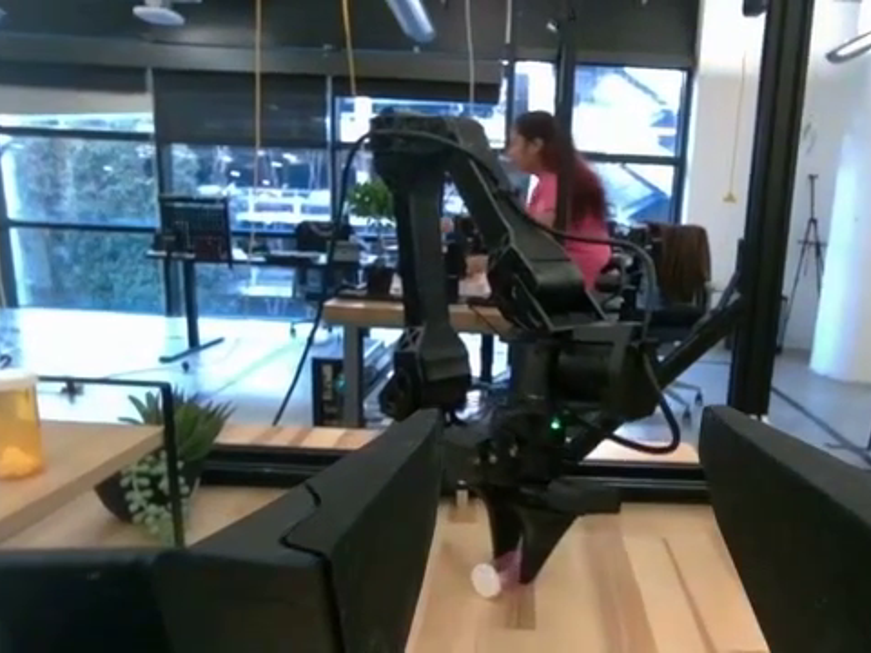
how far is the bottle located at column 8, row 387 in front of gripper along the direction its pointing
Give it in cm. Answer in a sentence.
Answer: The axial distance from the jaws to the bottle located at column 8, row 387 is 20.1 centimeters.
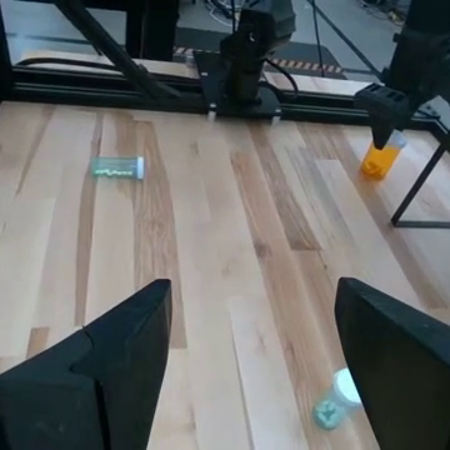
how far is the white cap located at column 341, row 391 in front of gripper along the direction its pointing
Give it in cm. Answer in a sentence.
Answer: The axial distance from the jaws to the white cap located at column 341, row 391 is 13.5 centimeters.
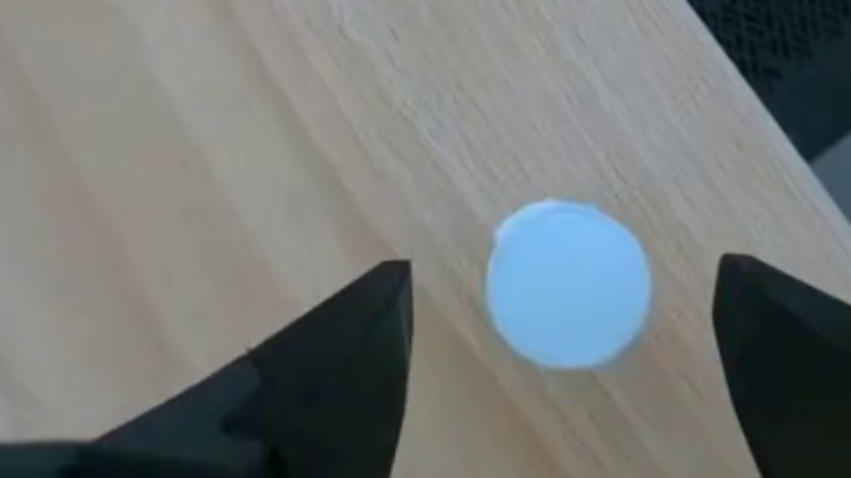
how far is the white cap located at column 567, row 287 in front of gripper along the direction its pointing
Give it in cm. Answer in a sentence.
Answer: The axial distance from the jaws to the white cap located at column 567, row 287 is 0.8 centimeters.
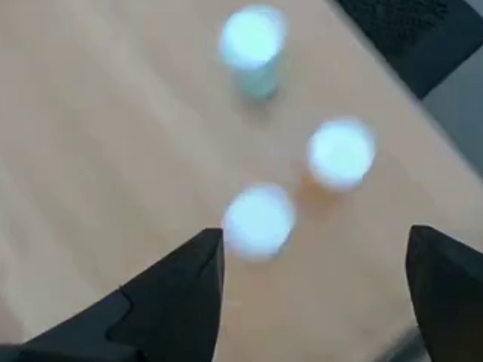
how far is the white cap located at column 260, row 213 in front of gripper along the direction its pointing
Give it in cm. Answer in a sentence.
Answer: The axial distance from the jaws to the white cap located at column 260, row 213 is 8.1 centimeters.
